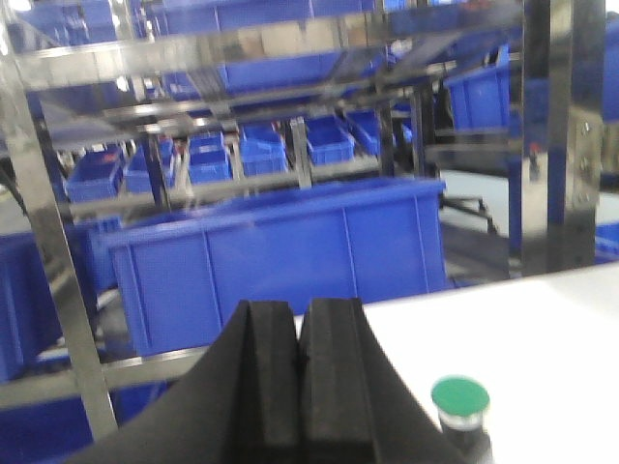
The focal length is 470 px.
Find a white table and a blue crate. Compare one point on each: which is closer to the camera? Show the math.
White table: at (542, 338), depth ≈ 48.1 cm
Blue crate: at (281, 262), depth ≈ 64.3 cm
Depths: 48.1 < 64.3
Closer: white table
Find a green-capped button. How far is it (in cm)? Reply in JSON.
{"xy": [461, 398], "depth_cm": 29.5}
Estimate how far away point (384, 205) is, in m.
0.65
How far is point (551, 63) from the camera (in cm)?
61.4
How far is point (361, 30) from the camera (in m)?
0.58
